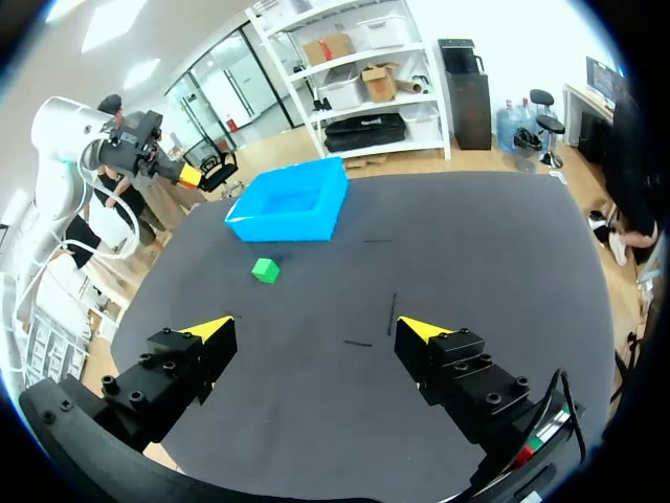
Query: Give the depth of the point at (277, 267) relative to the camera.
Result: 377 millimeters
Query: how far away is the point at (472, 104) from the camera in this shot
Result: 1151 millimeters
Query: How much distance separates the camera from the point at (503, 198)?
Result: 290 millimeters
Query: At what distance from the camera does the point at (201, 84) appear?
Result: 2828 millimeters
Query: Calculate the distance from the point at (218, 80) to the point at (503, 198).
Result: 4368 millimeters
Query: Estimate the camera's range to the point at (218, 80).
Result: 2800 millimeters
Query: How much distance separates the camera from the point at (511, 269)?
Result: 218 millimeters
